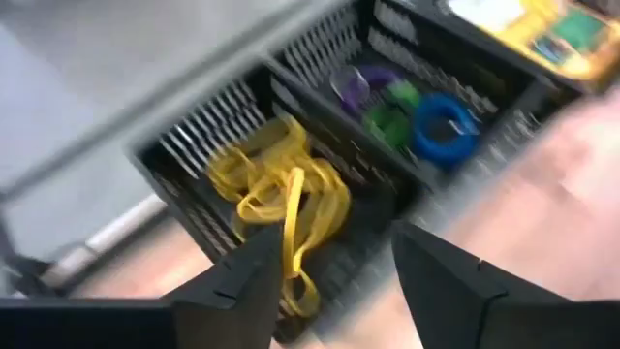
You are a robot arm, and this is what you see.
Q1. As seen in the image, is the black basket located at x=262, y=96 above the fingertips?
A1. yes

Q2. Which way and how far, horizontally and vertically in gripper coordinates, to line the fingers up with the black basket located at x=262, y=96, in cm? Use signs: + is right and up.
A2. (-4.9, 3.2)

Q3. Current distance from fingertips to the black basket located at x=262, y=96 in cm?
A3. 16.0

